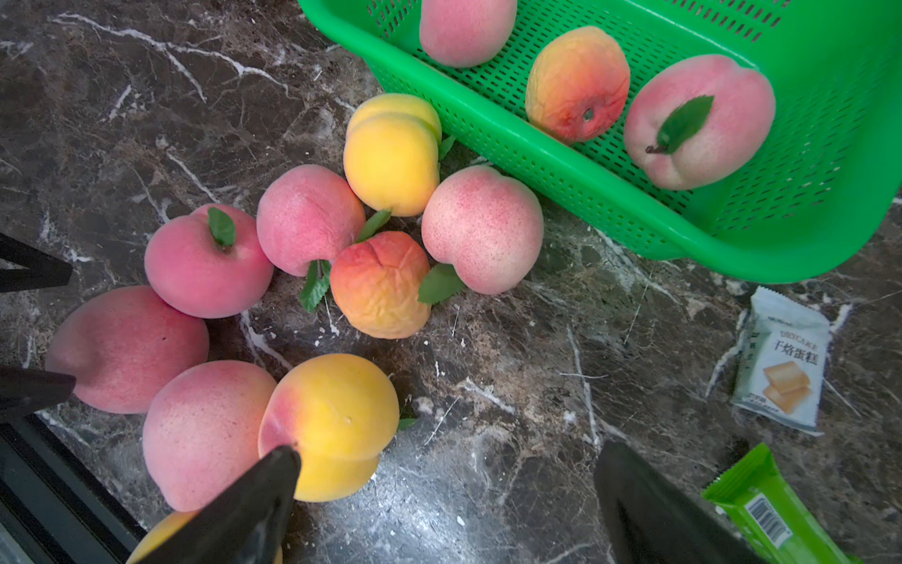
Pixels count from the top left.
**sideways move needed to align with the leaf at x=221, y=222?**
6 in to the left

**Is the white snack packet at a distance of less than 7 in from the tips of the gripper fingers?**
no

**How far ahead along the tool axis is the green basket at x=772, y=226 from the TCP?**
5 in

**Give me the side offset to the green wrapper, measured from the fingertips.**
8 in to the right

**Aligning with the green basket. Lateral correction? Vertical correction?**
8 in to the right, 1 in up

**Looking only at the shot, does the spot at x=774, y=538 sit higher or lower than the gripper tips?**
lower

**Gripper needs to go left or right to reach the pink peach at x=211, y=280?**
left

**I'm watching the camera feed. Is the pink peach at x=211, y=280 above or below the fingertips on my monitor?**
above

